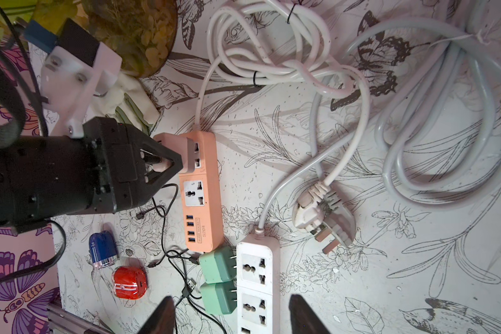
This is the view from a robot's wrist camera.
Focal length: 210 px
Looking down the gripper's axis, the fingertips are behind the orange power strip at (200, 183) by 8 inches.
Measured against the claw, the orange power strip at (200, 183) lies left.
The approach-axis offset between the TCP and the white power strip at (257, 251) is 5 inches.
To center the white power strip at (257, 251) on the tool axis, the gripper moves 1 inch right and 4 inches down.
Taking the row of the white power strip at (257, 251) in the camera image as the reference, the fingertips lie below it.
